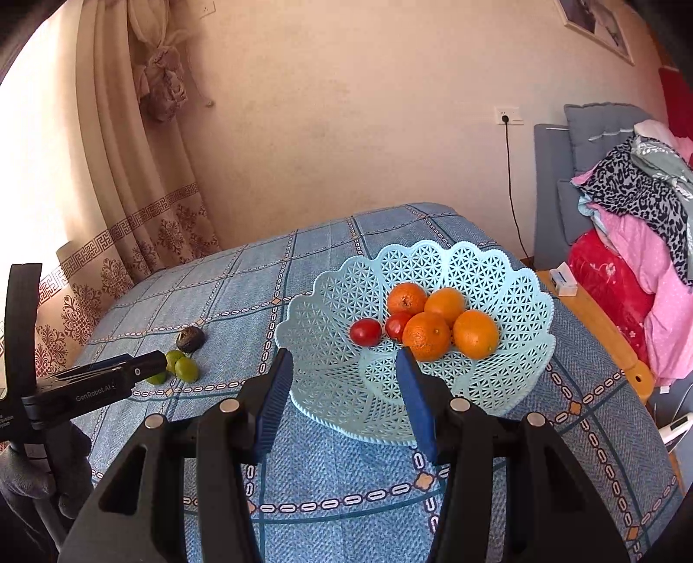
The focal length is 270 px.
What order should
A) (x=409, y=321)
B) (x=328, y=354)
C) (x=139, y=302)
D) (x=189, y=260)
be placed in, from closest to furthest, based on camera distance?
(x=409, y=321)
(x=328, y=354)
(x=139, y=302)
(x=189, y=260)

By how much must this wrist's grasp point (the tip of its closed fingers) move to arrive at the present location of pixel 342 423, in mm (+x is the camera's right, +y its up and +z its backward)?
(-2, -42, -9)

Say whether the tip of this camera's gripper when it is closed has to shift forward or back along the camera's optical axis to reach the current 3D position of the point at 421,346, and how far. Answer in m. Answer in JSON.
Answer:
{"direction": "forward", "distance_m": 0.060}

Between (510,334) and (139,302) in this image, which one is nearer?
(510,334)

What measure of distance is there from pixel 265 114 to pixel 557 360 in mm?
1219

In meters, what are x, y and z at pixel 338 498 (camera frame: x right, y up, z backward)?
(-0.004, -0.140, -0.135)

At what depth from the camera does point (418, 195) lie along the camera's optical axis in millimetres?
1157

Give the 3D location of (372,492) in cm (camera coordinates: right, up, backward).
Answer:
(1.8, -13.3, -13.3)

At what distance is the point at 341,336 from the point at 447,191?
1.141 m

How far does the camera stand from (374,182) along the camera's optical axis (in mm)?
1122

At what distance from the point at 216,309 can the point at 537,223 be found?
5.192 feet

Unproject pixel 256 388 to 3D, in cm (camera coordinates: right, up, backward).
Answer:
(-3.1, -3.6, -8.6)

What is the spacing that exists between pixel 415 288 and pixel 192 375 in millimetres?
252

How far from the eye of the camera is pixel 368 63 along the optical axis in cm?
83.5

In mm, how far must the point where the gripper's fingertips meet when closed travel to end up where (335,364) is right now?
97

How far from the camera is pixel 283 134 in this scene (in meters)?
0.987

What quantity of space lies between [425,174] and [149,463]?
1271 millimetres

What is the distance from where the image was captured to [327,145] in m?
1.027

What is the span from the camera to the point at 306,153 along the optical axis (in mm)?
1041

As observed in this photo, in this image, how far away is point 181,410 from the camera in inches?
8.70

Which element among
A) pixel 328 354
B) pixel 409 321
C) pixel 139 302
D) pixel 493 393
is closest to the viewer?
pixel 493 393

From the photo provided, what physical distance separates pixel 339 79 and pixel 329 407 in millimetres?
1182

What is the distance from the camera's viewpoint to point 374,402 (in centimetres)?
18.9

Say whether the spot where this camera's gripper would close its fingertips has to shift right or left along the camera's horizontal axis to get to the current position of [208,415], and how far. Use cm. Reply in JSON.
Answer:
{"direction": "left", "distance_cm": 4.3}

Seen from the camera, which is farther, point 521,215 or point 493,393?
point 521,215

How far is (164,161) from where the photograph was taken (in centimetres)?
85.3

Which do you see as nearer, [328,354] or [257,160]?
[328,354]
